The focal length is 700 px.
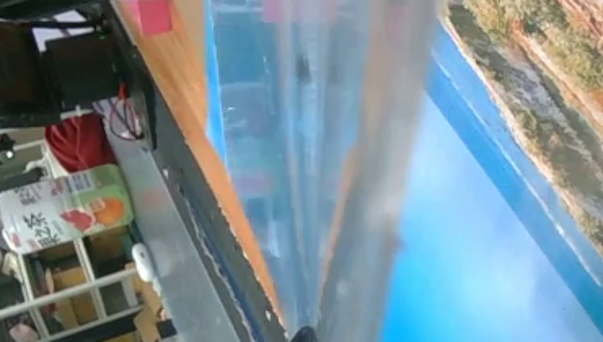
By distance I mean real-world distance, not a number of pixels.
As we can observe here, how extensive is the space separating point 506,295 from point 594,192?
47mm

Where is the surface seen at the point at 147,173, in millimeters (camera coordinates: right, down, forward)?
(-166, 5, 782)

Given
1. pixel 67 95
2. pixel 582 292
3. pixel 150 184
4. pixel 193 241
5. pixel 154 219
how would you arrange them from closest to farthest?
pixel 582 292
pixel 193 241
pixel 67 95
pixel 150 184
pixel 154 219

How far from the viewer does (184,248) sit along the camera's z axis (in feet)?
2.244

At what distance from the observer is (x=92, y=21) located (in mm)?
685

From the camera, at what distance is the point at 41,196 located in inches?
40.20

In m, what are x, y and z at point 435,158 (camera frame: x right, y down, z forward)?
(0.036, -0.003, 0.188)

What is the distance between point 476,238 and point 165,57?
373 mm

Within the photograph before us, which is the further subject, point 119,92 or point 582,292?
point 119,92

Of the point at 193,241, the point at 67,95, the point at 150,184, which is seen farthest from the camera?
the point at 150,184

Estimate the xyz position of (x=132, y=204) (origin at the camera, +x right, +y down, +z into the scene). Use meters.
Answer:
(-0.247, 0.052, 1.054)

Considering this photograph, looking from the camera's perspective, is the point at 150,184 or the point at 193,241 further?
the point at 150,184

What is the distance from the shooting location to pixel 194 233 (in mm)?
600

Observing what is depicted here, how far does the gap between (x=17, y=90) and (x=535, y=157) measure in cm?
55.8

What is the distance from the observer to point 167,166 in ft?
2.081

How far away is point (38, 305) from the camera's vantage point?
4390 mm

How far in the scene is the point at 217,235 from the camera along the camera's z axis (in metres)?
0.518

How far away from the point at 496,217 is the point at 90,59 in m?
0.557

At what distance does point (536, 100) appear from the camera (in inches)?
5.77

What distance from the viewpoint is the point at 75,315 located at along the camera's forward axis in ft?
14.559

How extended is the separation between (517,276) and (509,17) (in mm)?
62

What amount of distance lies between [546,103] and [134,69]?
0.518 meters

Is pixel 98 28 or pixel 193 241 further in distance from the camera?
pixel 98 28
